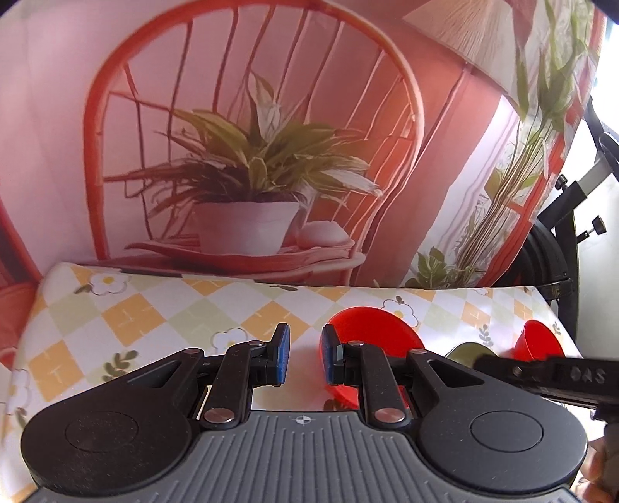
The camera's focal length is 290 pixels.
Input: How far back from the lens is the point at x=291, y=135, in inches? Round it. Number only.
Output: 12
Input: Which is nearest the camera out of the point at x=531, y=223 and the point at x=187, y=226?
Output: point at x=187, y=226
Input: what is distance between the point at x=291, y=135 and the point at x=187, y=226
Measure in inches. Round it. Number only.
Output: 7
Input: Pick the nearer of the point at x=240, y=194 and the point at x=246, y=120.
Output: point at x=246, y=120
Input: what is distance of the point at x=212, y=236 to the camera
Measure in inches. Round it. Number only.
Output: 15
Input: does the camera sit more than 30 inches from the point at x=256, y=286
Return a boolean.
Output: false
